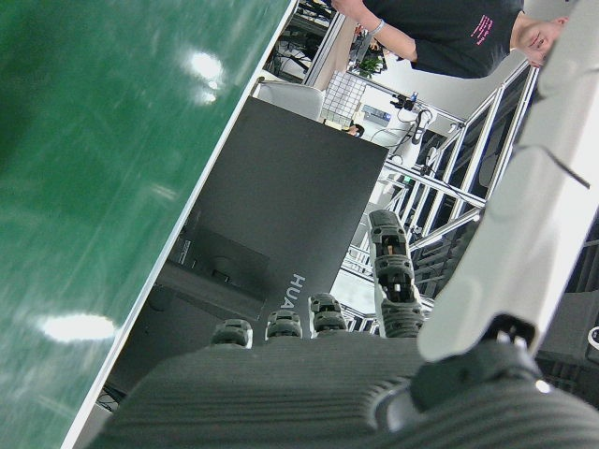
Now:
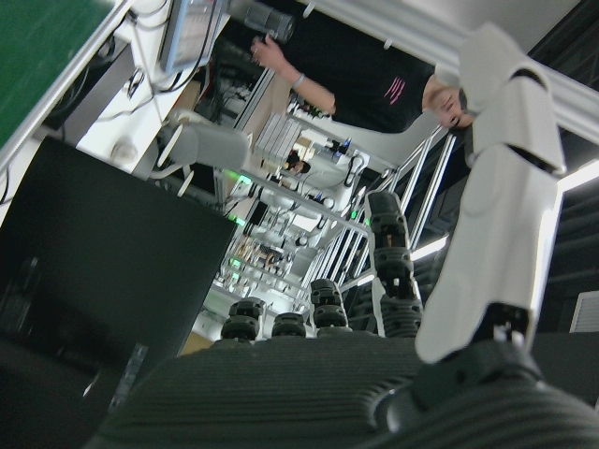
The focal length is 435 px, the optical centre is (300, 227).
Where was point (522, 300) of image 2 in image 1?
on the gripper
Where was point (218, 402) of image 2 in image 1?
on the gripper
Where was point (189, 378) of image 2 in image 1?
on the gripper
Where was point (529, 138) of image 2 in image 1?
moved
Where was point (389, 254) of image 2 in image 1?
moved
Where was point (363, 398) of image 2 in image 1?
on the gripper
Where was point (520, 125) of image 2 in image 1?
moved
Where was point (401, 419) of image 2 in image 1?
on the gripper
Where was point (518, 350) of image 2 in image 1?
on the gripper
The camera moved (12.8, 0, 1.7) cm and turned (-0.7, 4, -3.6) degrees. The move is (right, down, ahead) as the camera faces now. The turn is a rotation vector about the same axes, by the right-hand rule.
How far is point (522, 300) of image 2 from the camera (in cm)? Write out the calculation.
Same point in image 1: it moves with the camera, so can't triangulate
Estimated depth: about 7.0 cm
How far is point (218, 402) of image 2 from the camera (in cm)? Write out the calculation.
Same point in image 1: it moves with the camera, so can't triangulate
Estimated depth: about 7.6 cm
